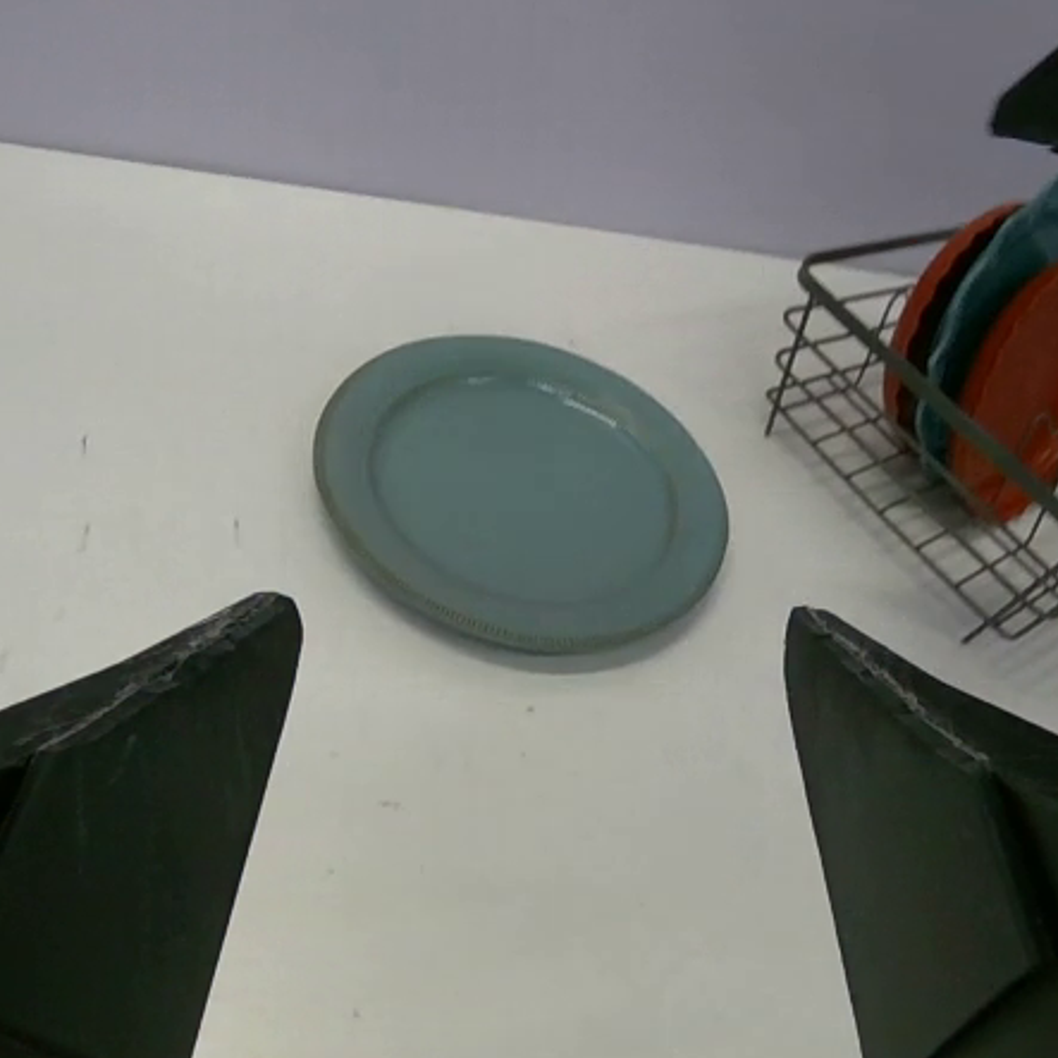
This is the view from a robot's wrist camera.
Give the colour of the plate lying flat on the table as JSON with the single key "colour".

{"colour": "blue-green"}

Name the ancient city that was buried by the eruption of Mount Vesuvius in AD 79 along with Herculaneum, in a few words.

Pompeii

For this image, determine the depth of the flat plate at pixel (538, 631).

16.9 inches

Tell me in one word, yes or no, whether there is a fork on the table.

No

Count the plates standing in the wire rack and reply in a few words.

Three plates

